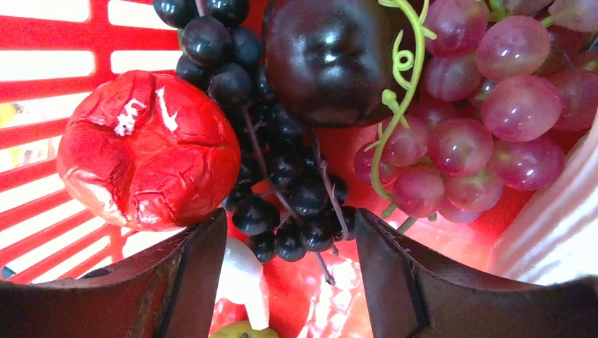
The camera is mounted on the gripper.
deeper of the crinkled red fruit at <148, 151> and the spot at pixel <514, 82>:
The crinkled red fruit at <148, 151>
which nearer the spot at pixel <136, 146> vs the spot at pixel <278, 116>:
The spot at pixel <136, 146>
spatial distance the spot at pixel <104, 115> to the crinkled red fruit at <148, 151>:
0.02 m
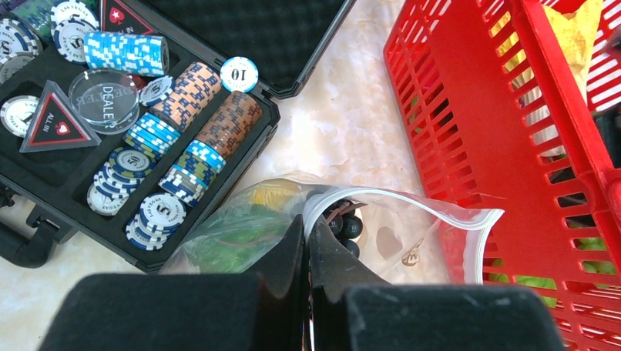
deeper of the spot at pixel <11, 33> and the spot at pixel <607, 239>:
The spot at pixel <11, 33>
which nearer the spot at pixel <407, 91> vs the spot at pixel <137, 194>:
The spot at pixel <137, 194>
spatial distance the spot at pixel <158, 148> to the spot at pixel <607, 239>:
0.35 m
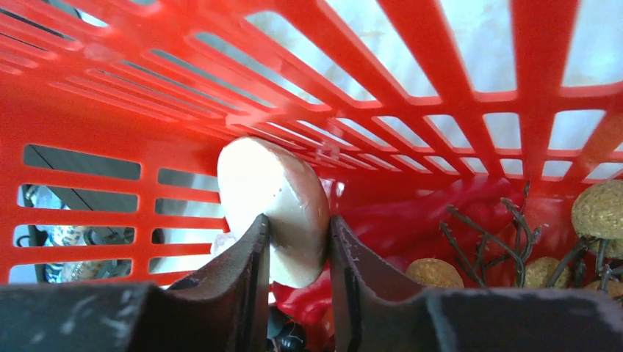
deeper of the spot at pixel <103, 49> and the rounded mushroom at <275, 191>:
The rounded mushroom at <275, 191>
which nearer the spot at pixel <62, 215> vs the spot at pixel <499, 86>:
The spot at pixel <62, 215>
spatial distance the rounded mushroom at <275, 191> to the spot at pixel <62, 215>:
0.09 m
